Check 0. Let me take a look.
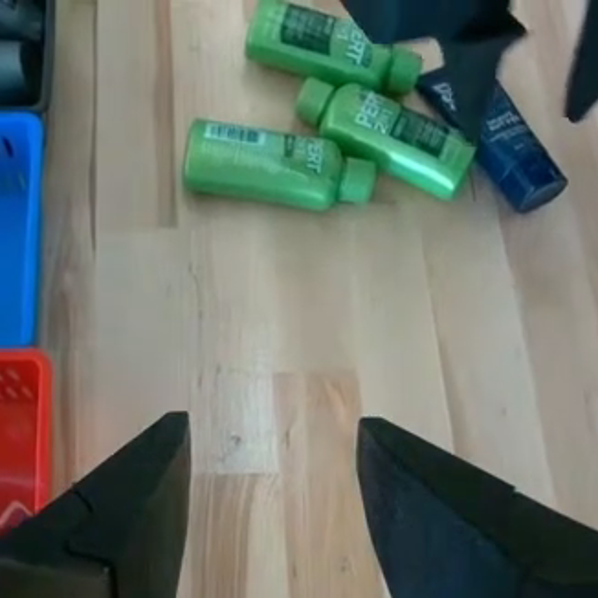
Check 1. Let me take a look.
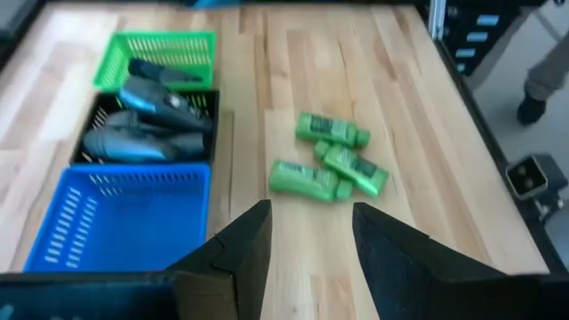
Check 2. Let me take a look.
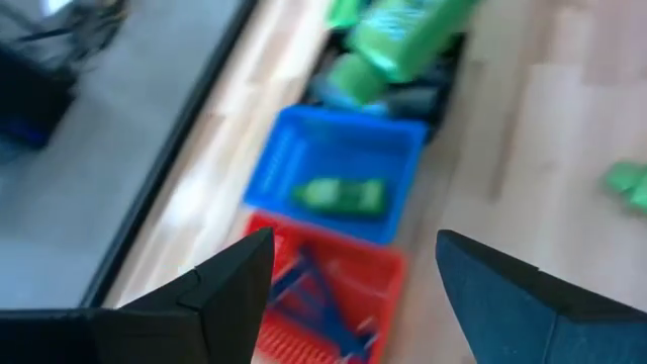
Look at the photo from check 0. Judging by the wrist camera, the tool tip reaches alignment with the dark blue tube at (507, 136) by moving up.
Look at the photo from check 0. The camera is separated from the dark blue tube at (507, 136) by 12.4 inches.
